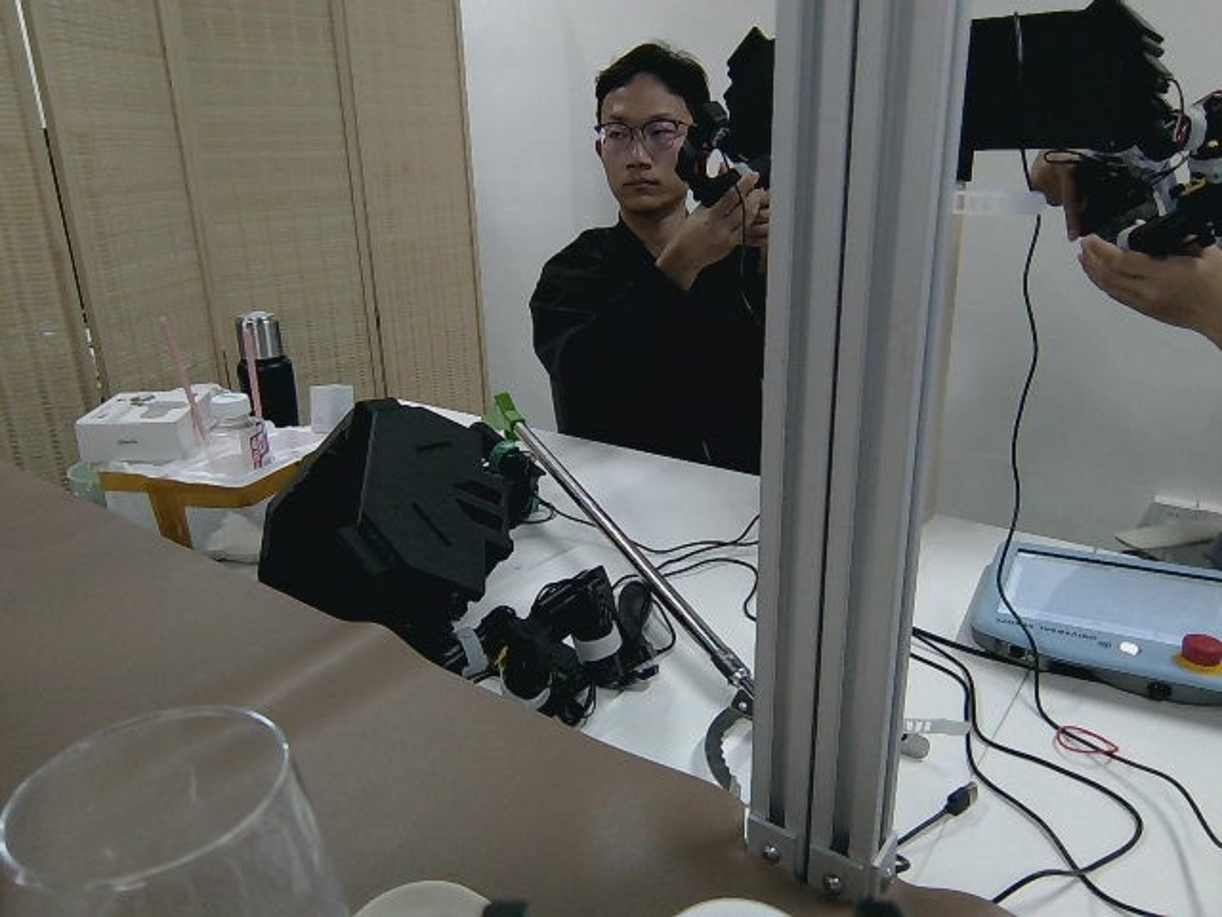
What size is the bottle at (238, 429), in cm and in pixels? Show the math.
Actual size ~ 9.0 cm
Edges: (238, 394), (238, 474)
Size in pixels = 474 - 394 = 80 px
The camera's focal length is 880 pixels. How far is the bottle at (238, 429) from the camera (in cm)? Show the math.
Depth = focal length * actual size / size in pixels = 880 * 9.0 / 80 = 99.0 cm
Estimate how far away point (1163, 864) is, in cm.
56.0
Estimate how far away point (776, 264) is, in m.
0.343
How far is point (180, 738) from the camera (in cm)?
23.2
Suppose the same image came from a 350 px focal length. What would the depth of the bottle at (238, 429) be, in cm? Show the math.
Depth = focal length * actual size / size in pixels = 350 * 9.0 / 80 = 39.4 cm
